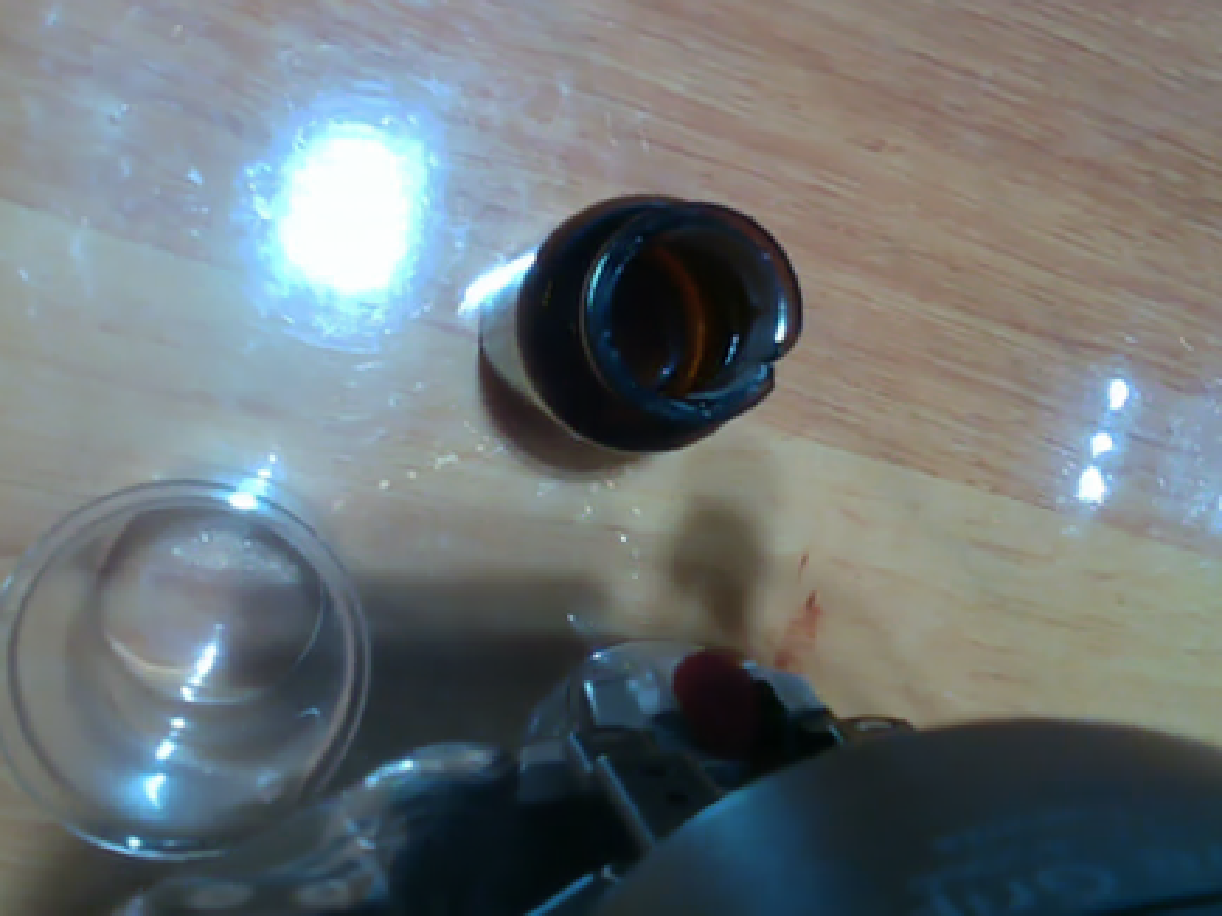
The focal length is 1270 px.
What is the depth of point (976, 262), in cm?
35.4
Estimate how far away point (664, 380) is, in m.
0.250
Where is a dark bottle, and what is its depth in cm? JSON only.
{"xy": [641, 327], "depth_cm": 24.9}
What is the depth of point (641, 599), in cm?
34.4
